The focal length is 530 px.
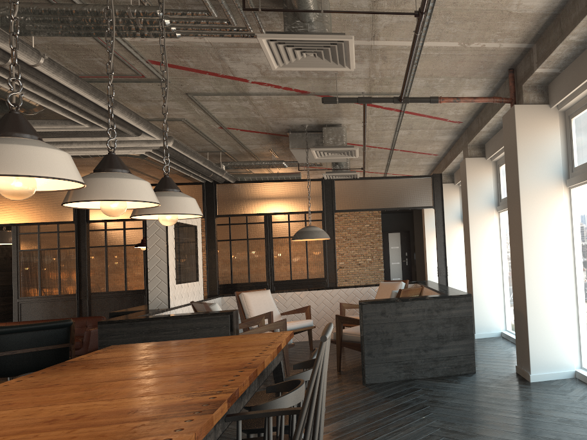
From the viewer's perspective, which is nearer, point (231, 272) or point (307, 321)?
point (307, 321)

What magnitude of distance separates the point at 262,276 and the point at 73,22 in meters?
7.30

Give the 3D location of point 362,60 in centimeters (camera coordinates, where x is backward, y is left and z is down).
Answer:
(-503, -62, -148)

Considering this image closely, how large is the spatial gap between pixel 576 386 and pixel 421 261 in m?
11.5

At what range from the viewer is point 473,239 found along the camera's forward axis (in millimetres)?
7473

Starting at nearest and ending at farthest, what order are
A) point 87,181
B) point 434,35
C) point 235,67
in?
point 87,181 → point 434,35 → point 235,67

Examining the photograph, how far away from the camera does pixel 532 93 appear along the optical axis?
484 cm

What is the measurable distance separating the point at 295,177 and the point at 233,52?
5.66 m

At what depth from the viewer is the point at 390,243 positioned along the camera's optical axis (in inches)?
661

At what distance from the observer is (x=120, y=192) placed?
2543 millimetres

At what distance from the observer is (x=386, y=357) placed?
5.38 m

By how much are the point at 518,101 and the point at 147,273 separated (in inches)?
181

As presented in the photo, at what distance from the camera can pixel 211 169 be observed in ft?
28.3

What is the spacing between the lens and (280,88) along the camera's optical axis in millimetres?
5979

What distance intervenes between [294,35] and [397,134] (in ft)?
15.1

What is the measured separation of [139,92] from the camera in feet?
20.6

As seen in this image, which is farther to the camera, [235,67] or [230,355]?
[235,67]

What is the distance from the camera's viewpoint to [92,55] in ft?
17.2

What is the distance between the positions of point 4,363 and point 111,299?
4.48 m

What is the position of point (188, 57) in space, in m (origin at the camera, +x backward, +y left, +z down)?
(-5.19, 0.86, -1.41)

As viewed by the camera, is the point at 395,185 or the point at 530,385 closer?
the point at 530,385

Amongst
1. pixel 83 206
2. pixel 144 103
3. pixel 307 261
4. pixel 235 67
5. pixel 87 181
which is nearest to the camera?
pixel 87 181

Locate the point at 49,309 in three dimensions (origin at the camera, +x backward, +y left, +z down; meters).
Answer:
(-11.31, 4.11, 1.61)
